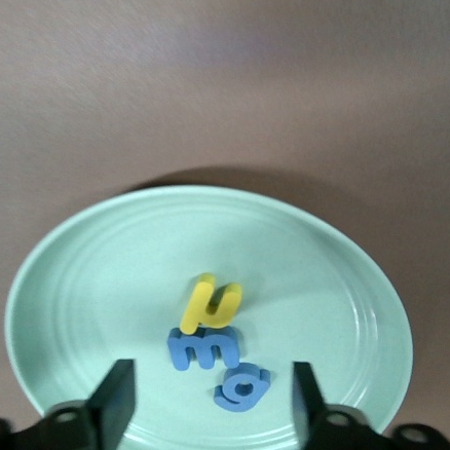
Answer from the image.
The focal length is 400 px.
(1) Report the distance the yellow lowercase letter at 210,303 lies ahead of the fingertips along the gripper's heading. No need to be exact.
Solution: 0.04 metres
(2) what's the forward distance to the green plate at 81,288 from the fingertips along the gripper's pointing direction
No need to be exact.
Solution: 0.04 metres
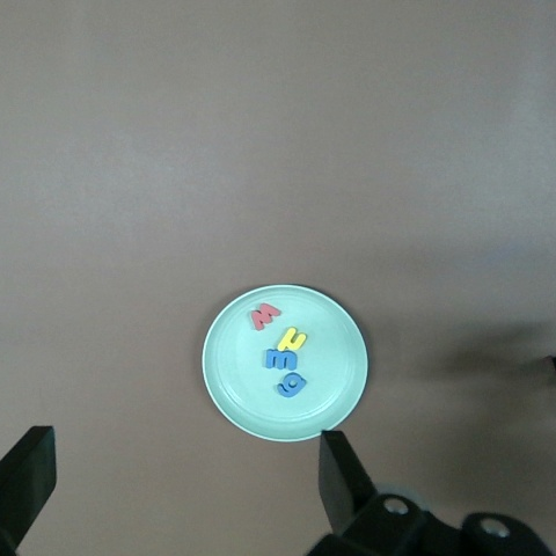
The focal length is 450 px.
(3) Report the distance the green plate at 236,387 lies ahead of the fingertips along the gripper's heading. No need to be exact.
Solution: 0.41 metres
